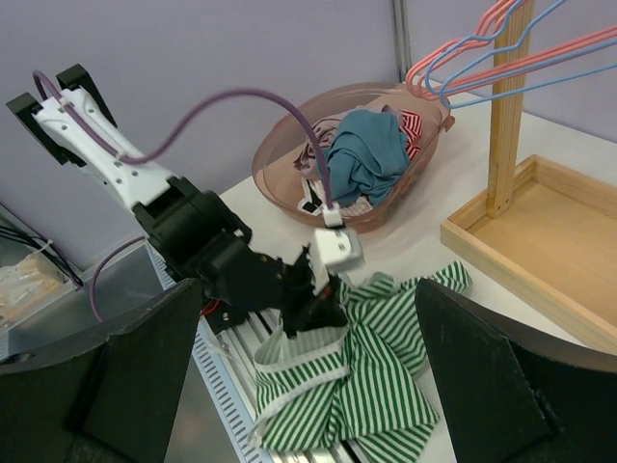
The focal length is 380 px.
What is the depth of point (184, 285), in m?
0.14
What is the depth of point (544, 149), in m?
0.76
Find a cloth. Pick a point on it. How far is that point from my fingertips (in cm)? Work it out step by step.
Where the fingertips would meet: at (307, 285), depth ≈ 14.9 cm
Cloth: at (335, 385), depth ≈ 51.2 cm
Ahead = object depth − fingertip depth = 51.2 − 14.9 = 36.3 cm
Right of the fingertips ≈ 3.3 cm
Down from the fingertips ≈ 18.4 cm
Straight-line distance = √(ahead² + right² + down²) = √(36.3² + 3.3² + 18.4²) = 40.8 cm
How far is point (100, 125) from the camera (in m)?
0.41
